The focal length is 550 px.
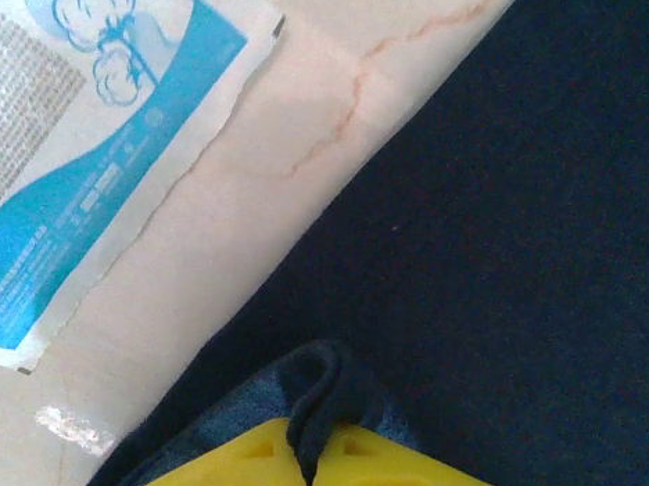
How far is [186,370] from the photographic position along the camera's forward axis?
0.403 ft

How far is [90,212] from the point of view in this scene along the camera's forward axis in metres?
0.114

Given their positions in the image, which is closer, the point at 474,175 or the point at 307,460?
the point at 307,460

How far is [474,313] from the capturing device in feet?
0.406

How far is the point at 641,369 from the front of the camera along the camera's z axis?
0.426ft

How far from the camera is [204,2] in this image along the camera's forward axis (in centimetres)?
11.0

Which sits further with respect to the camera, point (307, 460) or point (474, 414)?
point (474, 414)

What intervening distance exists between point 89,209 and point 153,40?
3.8 cm

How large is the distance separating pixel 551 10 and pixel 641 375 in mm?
86

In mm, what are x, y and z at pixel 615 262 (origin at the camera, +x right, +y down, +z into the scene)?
(66, 4, 125)

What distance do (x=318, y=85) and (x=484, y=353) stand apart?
0.070 metres

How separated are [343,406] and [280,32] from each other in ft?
0.249

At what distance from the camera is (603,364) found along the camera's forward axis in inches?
5.07

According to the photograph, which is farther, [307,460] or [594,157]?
[594,157]

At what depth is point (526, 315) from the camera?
125mm

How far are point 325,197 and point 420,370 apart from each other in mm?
45

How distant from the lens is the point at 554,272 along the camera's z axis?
12.4cm

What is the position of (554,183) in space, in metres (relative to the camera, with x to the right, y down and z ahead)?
(0.050, -0.013, 0.121)

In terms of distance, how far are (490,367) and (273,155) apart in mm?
69

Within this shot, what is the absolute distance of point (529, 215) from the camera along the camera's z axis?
122mm

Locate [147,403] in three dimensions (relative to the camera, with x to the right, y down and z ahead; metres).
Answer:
(-0.041, 0.038, 0.126)
